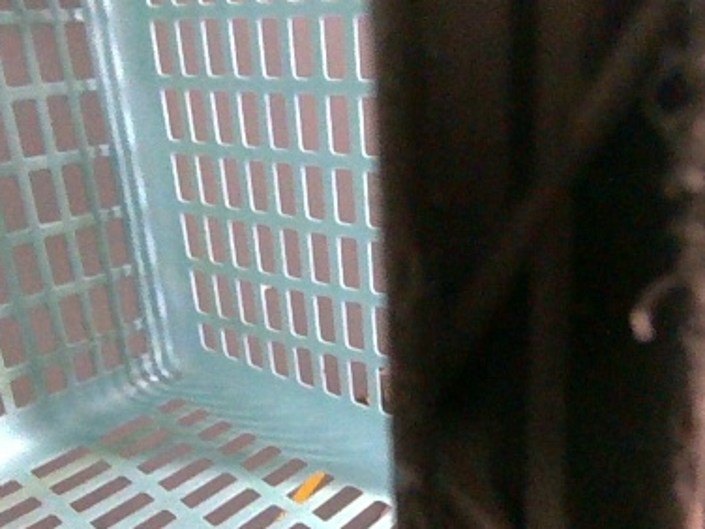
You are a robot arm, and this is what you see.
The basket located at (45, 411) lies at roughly 329 millimeters from the camera.
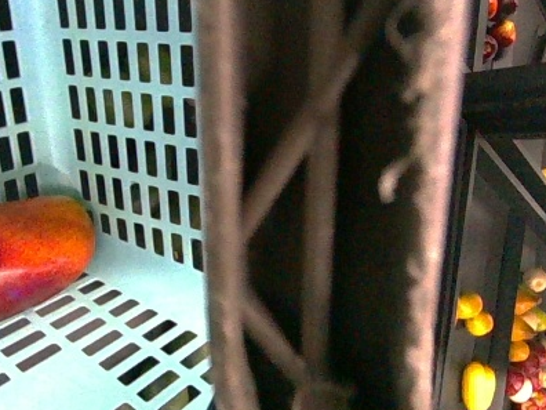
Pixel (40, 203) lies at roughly 312 millimeters from the camera.
